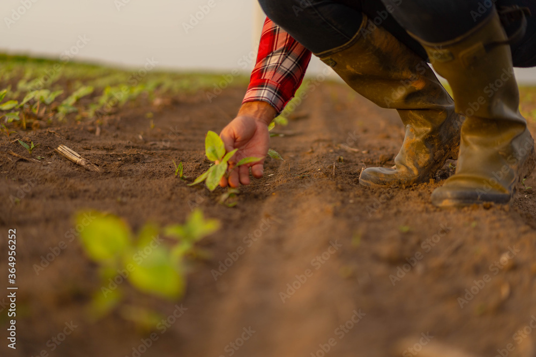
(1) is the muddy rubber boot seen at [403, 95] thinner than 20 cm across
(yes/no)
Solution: no
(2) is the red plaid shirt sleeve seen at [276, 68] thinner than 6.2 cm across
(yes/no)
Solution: no
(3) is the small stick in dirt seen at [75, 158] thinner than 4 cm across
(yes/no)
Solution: yes
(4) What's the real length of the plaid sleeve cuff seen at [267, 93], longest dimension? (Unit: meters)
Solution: 0.099 m
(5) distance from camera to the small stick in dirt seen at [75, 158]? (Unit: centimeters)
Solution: 115.4 cm
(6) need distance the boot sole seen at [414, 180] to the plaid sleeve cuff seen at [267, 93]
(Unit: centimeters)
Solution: 39.9 cm
